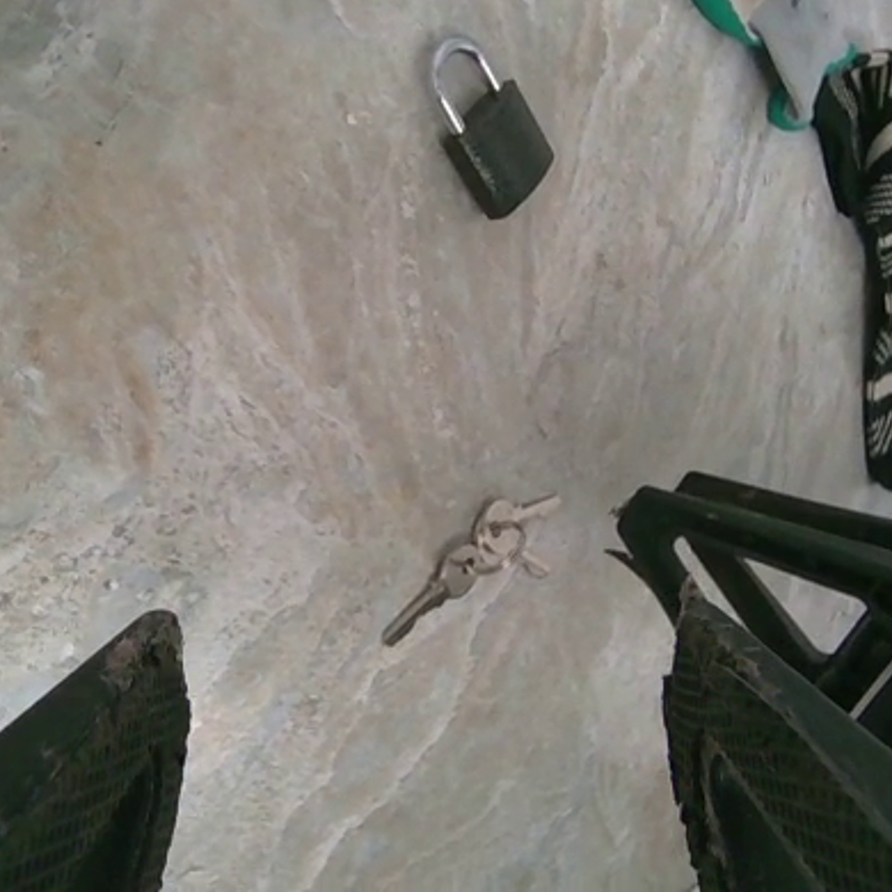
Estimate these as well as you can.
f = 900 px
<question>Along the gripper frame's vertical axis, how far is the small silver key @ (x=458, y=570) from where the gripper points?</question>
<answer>Down: 4 inches.</answer>
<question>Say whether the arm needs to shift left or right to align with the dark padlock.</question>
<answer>Right.</answer>
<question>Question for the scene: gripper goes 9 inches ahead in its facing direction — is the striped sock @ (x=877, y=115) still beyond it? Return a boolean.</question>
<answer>True</answer>
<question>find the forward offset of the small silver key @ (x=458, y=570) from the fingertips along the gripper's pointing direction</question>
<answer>5 inches.</answer>
